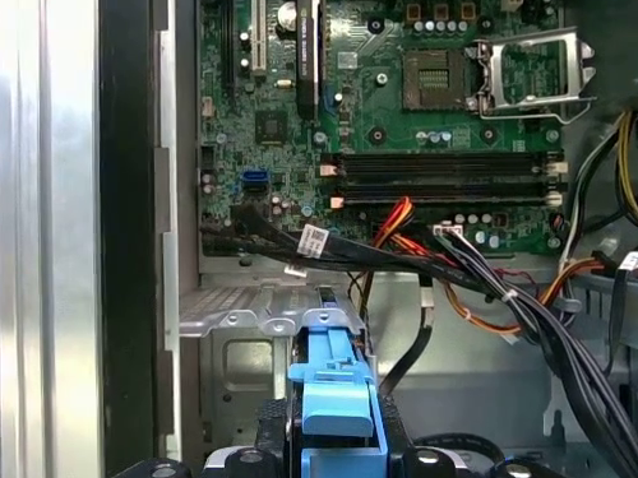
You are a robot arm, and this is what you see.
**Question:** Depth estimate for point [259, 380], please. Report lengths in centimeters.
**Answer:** Around 35.7 centimeters.

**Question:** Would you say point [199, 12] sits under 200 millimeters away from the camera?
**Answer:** nope

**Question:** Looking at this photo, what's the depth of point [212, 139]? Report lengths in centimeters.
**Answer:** 33.5 centimeters, roughly.

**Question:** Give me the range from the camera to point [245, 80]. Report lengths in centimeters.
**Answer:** Somewhere near 33.4 centimeters.

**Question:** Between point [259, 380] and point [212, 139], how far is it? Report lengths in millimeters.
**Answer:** 170 millimeters or so.

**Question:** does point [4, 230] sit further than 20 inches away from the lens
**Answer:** nope

